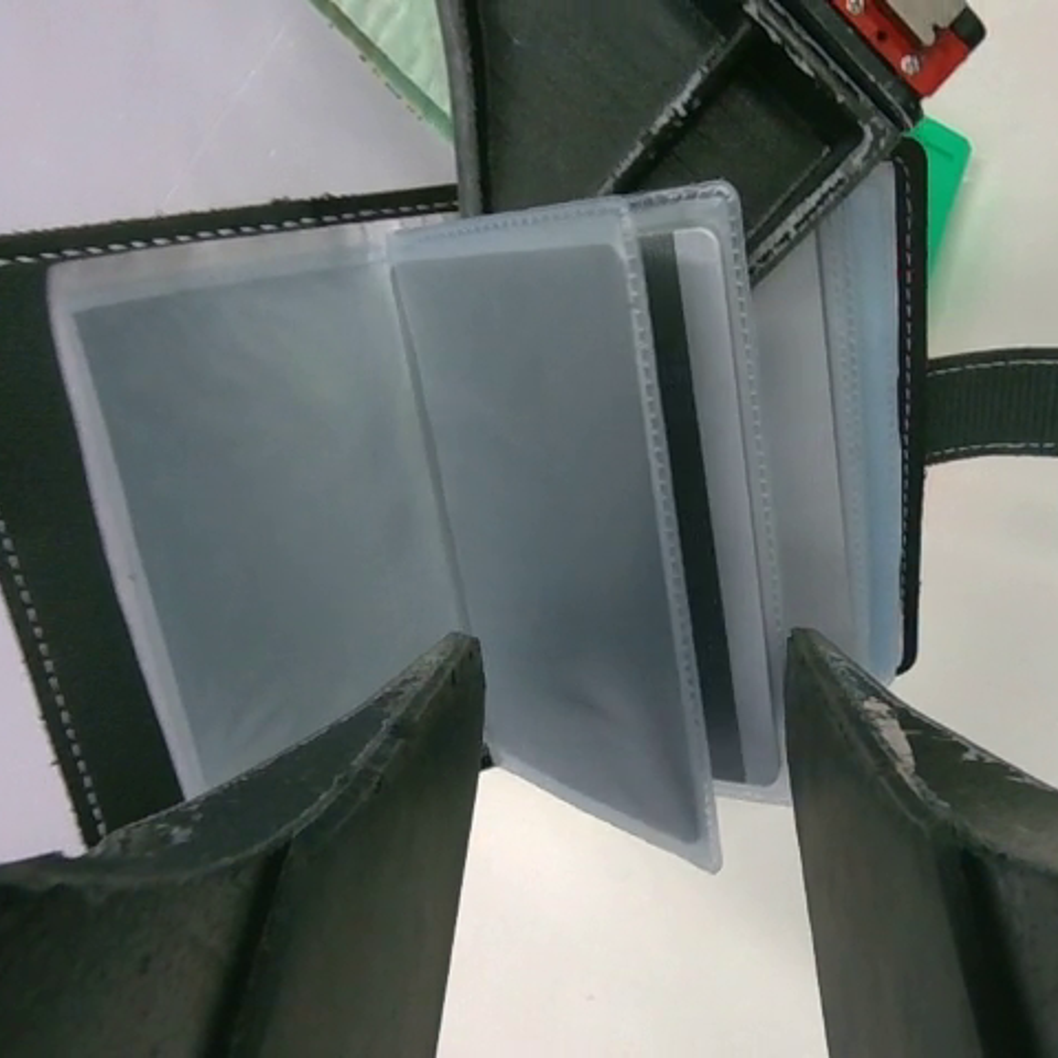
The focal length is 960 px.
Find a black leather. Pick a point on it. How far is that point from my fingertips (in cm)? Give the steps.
Where the fingertips would meet: at (630, 651), depth ≈ 14.9 cm
Black leather: at (651, 93), depth ≈ 13.3 cm
Forward = object depth - fingertip depth = 13.3 - 14.9 = -1.6 cm
Right of the fingertips ≈ 0.3 cm
Down from the fingertips ≈ -8.0 cm
Total distance = √(forward² + right² + down²) = √((-1.6)² + 0.3² + (-8.0)²) = 8.2 cm
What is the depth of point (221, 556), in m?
0.134
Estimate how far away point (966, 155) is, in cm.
55.0
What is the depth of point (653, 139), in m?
0.133
